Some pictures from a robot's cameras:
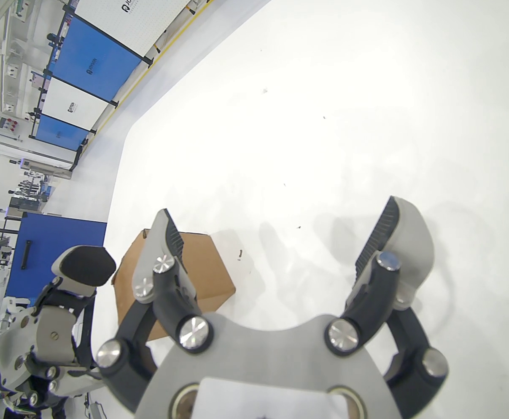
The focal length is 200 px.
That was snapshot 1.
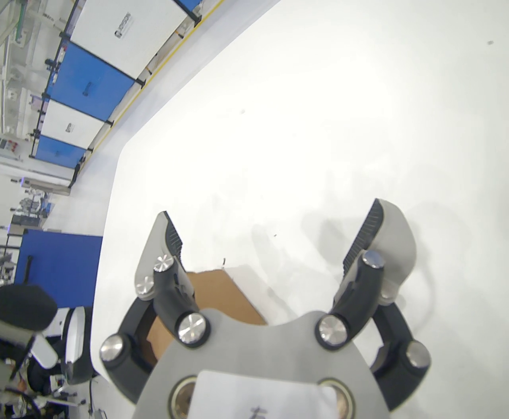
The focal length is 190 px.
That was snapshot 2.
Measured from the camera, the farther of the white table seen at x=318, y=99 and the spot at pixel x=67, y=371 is the spot at pixel x=67, y=371.
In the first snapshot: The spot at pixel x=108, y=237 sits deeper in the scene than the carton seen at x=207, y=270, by 30.6 centimetres.
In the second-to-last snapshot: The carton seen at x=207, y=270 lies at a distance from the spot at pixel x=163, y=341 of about 16.1 centimetres.
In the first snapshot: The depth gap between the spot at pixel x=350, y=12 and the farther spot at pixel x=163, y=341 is 9.0 centimetres.
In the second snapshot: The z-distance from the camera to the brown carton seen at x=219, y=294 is 17.4 centimetres.
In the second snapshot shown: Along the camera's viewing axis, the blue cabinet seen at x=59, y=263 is 93.5 centimetres out.
